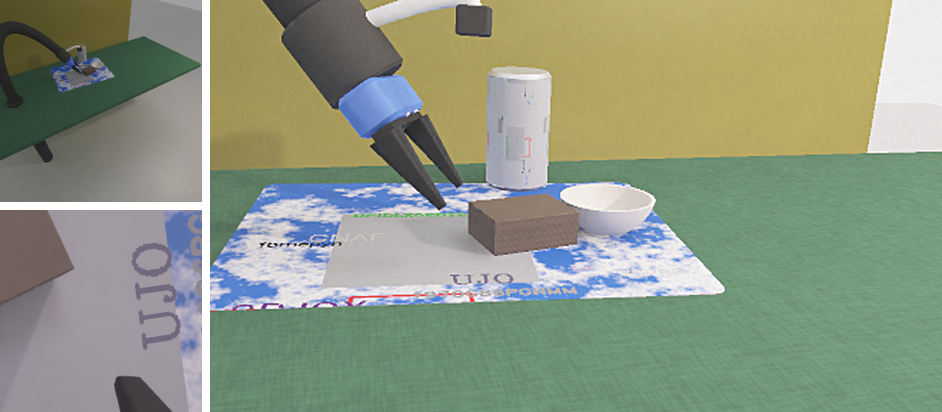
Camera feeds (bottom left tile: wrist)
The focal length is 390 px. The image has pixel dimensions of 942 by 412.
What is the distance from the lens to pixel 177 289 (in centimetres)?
19.3

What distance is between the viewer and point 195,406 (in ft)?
0.635

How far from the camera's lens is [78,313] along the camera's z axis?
17.6 cm

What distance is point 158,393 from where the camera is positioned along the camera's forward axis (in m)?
0.187

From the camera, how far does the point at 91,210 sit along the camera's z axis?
18.0 centimetres

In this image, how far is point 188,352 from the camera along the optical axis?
0.193m

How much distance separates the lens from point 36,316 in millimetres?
169
